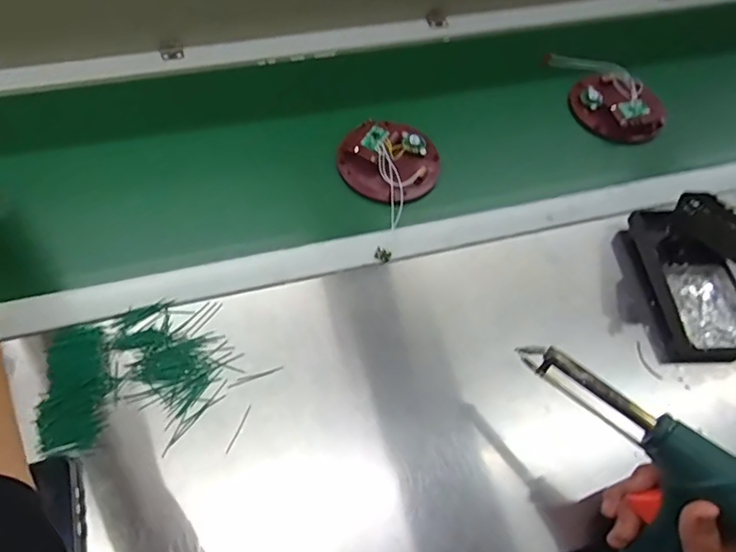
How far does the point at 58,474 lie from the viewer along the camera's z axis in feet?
1.28

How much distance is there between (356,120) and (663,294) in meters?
0.45

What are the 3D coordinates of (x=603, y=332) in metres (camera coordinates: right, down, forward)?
(0.238, 0.057, 0.533)

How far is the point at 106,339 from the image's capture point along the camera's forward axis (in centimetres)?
47.1

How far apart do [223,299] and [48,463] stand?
20.1 cm

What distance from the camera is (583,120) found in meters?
0.69

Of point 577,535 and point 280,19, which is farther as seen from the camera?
point 280,19

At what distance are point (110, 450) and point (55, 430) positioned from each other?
11.2 cm

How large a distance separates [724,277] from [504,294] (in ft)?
0.73

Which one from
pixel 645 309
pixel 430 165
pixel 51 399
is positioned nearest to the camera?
pixel 51 399

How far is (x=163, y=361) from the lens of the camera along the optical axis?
467 mm

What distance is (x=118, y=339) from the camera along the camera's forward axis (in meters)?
0.47

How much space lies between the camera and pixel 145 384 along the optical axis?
456mm

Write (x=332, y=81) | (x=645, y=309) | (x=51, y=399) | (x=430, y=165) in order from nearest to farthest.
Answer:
(x=51, y=399) < (x=645, y=309) < (x=430, y=165) < (x=332, y=81)

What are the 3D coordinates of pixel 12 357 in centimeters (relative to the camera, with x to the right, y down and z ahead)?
(-32.1, 7.4, 44.1)

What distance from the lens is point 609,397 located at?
14.82 inches

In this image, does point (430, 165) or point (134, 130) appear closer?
point (430, 165)

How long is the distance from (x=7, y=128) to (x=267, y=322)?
1.834ft

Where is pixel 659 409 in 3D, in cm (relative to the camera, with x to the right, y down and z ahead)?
(27.7, 12.8, 50.5)

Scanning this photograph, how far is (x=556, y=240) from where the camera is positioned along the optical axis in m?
0.57

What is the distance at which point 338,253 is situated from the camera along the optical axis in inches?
21.43

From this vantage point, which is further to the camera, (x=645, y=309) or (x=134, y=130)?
(x=134, y=130)

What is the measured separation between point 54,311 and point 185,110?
0.43m
